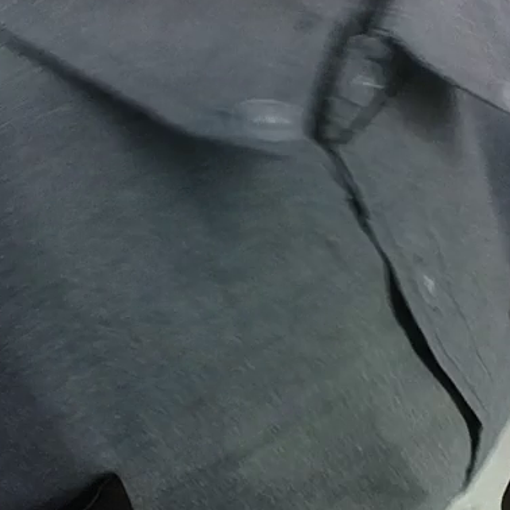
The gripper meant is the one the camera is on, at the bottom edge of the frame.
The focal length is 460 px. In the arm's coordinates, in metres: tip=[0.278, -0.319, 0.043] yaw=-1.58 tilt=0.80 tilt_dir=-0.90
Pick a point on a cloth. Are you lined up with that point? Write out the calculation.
Cloth: pixel (173, 290)
Where the gripper would land if lowered straight down: (246, 468)
Error right in the picture ~ -0.019 m
Error up in the picture ~ 0.050 m
Picture right, in the arm's axes = (cos(yaw), sin(yaw)) = (cos(-1.58), sin(-1.58)) = (-0.009, -1.000)
Picture up, in the arm's axes = (-sin(yaw), cos(yaw)) = (1.000, -0.009)
Move = error right * picture right + error up * picture up = -0.019 * (-0.009, -1.000) + 0.050 * (1.000, -0.009) = (0.050, 0.019) m
Goal = tip + move = (0.278, -0.319) + (0.050, 0.019) = (0.328, -0.300) m
Length of the move = sqrt(0.050**2 + 0.019**2) = 0.053 m
Lined up (within 0.02 m)? 0.053 >= 0.02, so no
